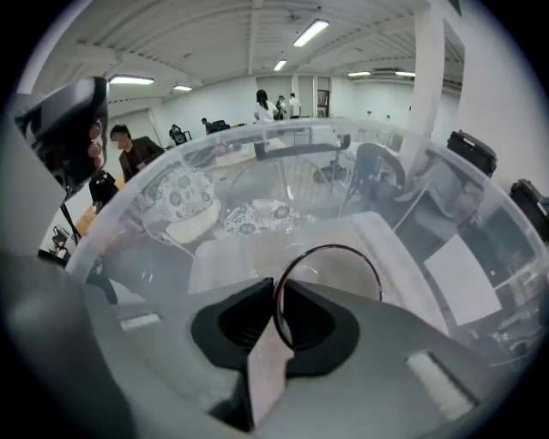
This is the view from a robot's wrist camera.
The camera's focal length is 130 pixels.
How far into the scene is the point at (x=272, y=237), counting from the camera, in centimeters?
38.5cm
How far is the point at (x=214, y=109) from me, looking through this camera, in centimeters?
384.3cm
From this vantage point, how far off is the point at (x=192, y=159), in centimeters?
17.8cm
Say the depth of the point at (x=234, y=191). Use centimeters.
27.2cm
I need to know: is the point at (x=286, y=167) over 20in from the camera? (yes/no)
No
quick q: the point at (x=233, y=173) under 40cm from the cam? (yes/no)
Yes
